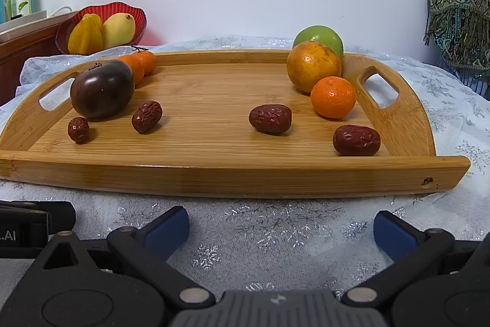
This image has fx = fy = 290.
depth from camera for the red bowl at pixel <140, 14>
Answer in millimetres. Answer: 548
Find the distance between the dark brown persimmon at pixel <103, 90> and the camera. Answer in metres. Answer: 0.204
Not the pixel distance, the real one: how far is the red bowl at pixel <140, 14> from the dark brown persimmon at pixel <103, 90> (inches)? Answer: 18.0
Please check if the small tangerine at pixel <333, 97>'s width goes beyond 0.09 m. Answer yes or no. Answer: no
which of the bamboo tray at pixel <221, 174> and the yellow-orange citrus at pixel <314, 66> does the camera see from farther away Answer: yellow-orange citrus
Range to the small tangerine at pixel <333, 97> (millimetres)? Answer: 217
